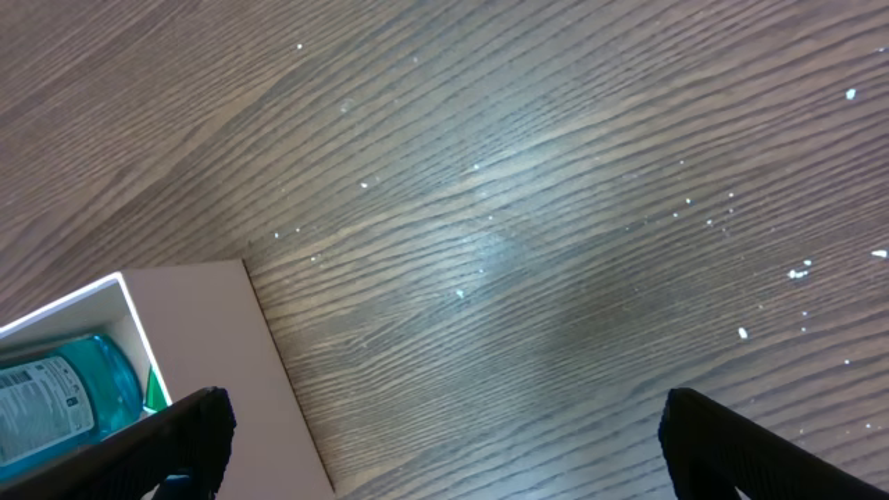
Q1. how far ahead along the gripper direction is the mouthwash bottle
(A) 480mm (B) 282mm (C) 166mm
A1. (C) 166mm

Q2. Lateral shift needed to align the end effector with the mouthwash bottle?
(A) left by 257mm (B) right by 257mm
A2. (A) left by 257mm

